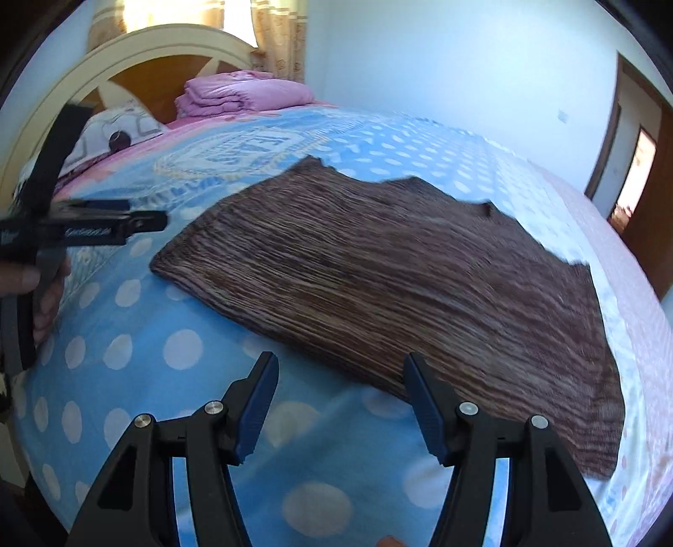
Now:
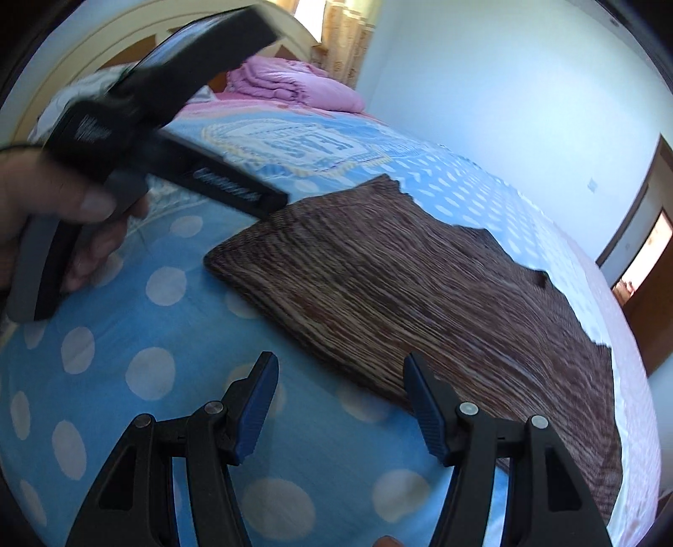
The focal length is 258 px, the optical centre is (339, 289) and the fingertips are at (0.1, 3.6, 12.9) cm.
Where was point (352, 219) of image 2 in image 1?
[264, 203]
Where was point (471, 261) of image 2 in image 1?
[392, 208]
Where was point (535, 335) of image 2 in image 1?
[464, 262]
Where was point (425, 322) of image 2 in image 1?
[324, 271]
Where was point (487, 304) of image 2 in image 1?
[400, 242]
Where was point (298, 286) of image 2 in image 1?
[213, 267]
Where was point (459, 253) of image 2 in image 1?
[379, 204]
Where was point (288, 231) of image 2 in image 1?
[208, 228]
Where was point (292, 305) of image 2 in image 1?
[206, 281]
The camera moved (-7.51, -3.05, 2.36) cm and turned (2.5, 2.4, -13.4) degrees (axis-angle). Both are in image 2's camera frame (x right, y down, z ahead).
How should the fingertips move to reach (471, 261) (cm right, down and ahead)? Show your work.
Match in image 1: (392, 208)
Lens distortion: too large to triangulate
Depth ~ 23.8 cm
Right of the camera ~ 13.5 cm
Down from the camera ~ -2.9 cm
From the fingertips = (right, down, depth) - fingertips = (13.5, -2.9, 23.8) - (0.1, 3.6, 12.9) = (13.4, -6.5, 10.9) cm
Would closing now pinch that exact spot? no
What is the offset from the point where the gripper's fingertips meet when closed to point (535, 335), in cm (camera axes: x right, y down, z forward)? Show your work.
Match in image 1: (464, 262)
Lens distortion: too large to triangulate
Depth ~ 17.8 cm
Right of the camera ~ 17.4 cm
Down from the camera ~ 4.1 cm
From the fingertips = (right, down, depth) - fingertips = (17.4, 4.1, 17.8) - (0.1, 3.6, 12.9) = (17.3, 0.5, 4.9) cm
Would closing now pinch that exact spot? no
